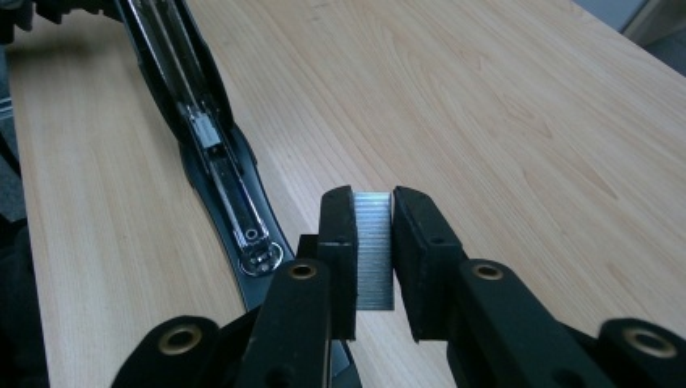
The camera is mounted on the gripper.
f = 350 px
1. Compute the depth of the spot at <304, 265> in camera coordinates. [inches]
It's 2.8 inches away.
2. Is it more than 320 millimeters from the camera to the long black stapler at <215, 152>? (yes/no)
no
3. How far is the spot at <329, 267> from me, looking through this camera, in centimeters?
The spot at <329, 267> sits about 7.5 centimeters away.
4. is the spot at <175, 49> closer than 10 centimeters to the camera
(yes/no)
no
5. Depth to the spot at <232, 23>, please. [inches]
About 15.0 inches.
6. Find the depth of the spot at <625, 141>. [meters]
Estimated at 0.315 meters.
